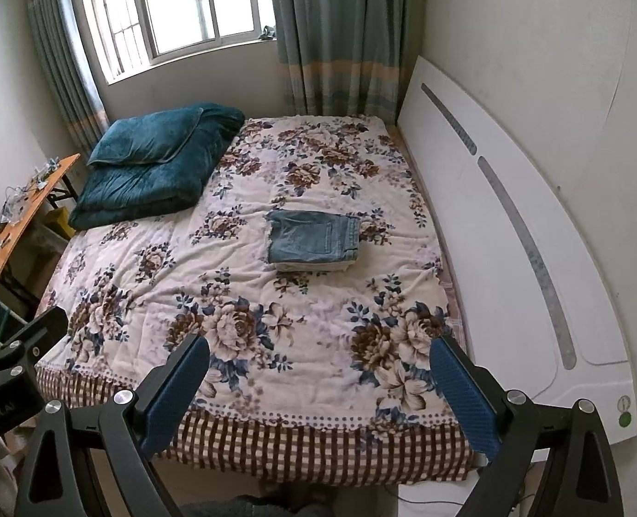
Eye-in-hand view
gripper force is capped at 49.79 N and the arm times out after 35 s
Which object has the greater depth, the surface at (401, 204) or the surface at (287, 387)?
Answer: The surface at (401, 204)
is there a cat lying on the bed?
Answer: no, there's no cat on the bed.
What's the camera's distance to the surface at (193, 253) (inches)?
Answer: Around 42.9 inches
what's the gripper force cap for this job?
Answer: 49.79 N
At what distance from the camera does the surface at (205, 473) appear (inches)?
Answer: Around 42.4 inches
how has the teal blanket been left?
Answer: it's folded up into a thick bundle.
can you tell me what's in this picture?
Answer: a bedroom seen from above two black gripper arms with blue pads, with a floral-sheeted bed holding a teal blanket and some folded denim, a white headboard, and a curtained window behind.
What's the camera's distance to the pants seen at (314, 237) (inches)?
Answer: Around 42.2 inches
